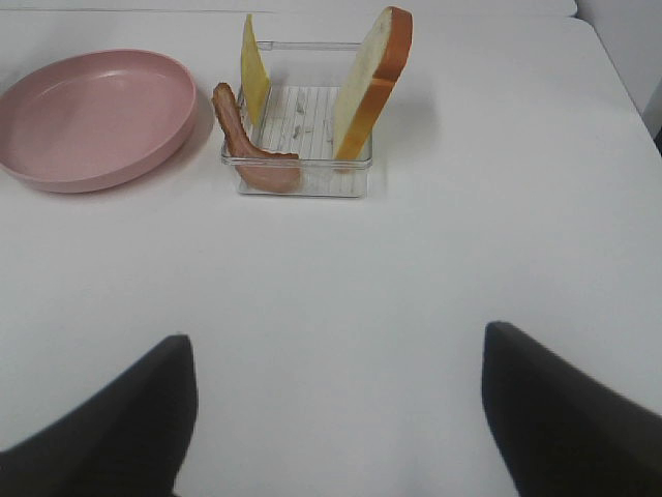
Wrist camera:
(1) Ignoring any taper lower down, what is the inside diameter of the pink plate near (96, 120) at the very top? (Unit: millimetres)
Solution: 196
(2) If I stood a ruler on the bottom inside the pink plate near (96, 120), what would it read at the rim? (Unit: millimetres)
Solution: 23
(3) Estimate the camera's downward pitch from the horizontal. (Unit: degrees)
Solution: 53
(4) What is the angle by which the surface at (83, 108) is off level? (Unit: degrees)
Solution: 1
